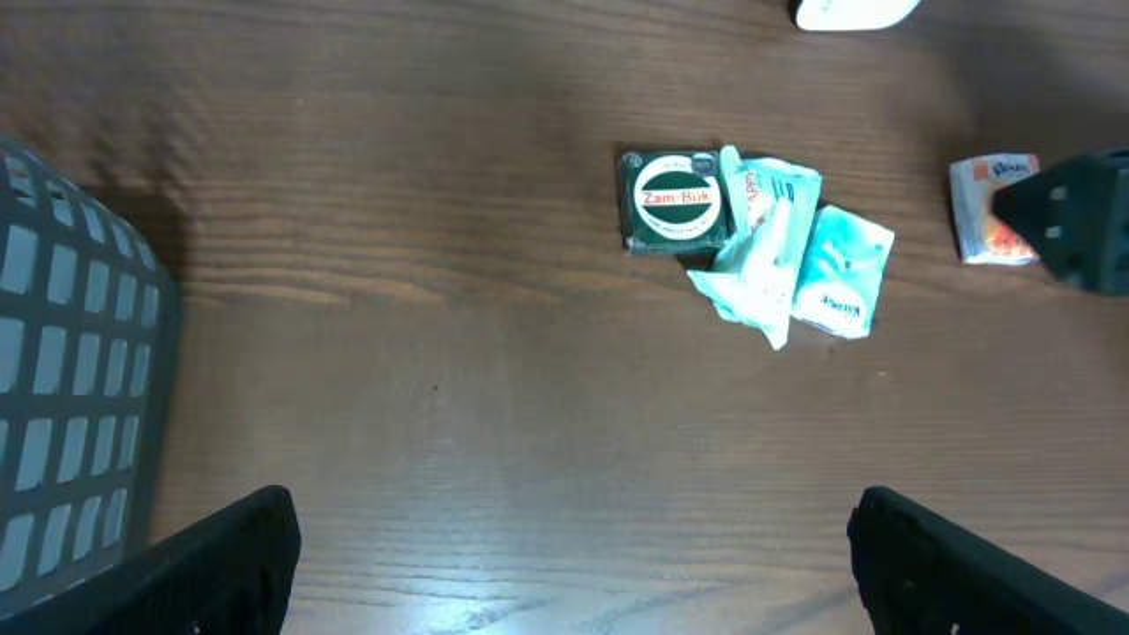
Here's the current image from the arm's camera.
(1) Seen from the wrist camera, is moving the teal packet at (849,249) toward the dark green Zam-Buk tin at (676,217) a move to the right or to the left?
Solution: Left.
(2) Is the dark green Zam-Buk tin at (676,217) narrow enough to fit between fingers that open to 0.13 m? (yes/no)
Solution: Yes.
